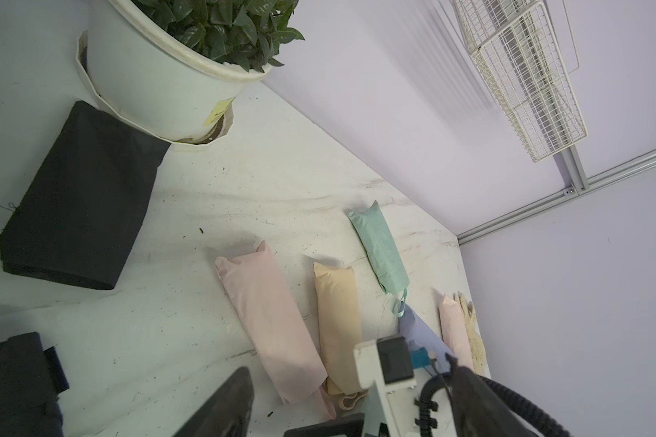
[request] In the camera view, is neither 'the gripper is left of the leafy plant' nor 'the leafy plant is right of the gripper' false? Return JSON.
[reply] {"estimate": "no"}
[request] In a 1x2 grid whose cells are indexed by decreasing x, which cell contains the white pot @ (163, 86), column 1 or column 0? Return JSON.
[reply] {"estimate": "column 1"}
